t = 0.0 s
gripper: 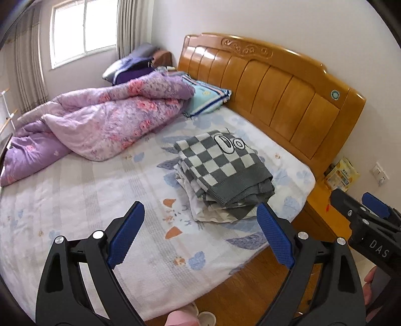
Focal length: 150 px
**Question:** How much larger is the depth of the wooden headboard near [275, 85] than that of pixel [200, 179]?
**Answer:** by 10.9 inches

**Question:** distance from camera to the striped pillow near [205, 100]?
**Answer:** The striped pillow near [205, 100] sits about 41.0 inches away.

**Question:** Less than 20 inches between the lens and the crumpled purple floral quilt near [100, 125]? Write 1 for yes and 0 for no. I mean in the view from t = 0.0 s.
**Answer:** 0

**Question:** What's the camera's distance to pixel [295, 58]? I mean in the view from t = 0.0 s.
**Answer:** It's 23.9 inches away.

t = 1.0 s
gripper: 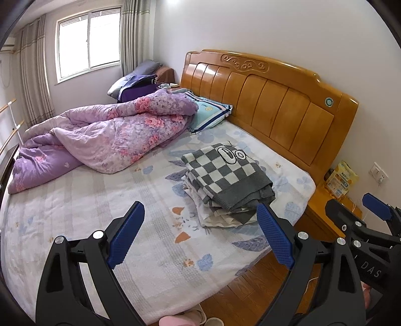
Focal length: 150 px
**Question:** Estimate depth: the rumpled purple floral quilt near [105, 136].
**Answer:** About 30.8 inches from the camera.

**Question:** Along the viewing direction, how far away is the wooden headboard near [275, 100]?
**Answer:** 33.3 inches.

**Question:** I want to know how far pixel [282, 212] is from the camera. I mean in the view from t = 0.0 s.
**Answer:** That's 22.8 inches.

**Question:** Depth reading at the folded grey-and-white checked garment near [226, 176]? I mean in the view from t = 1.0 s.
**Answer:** Roughly 23.2 inches.

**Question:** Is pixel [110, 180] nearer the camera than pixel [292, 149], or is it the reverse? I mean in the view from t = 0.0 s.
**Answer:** Looks like pixel [110, 180].

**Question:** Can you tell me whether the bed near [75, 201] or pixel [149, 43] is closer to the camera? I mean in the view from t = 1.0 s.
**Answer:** The bed near [75, 201].

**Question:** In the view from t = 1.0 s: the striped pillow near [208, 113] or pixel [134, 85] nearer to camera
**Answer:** The striped pillow near [208, 113] is closest.

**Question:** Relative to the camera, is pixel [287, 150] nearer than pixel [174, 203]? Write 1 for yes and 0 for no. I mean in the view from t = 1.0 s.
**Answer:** 0

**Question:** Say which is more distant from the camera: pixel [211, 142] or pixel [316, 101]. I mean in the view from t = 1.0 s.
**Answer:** It's pixel [211, 142].

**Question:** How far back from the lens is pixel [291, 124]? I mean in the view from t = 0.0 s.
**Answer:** It's 30.1 inches away.

